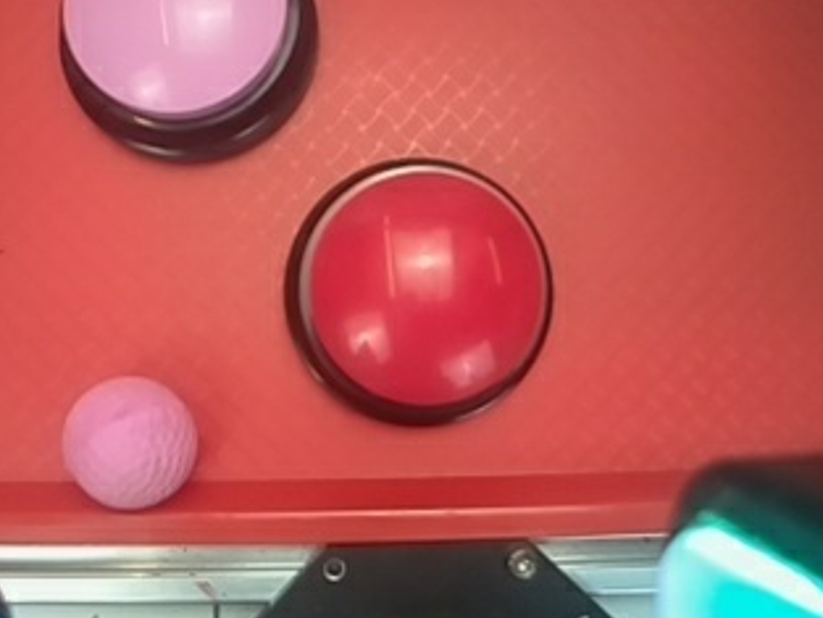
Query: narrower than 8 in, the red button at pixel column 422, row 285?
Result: Yep.
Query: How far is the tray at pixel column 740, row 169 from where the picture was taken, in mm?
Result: 300 mm.
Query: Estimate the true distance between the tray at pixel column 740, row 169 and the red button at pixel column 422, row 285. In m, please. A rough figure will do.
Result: 0.13 m.
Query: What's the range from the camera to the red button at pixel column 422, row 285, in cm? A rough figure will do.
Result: 26 cm.
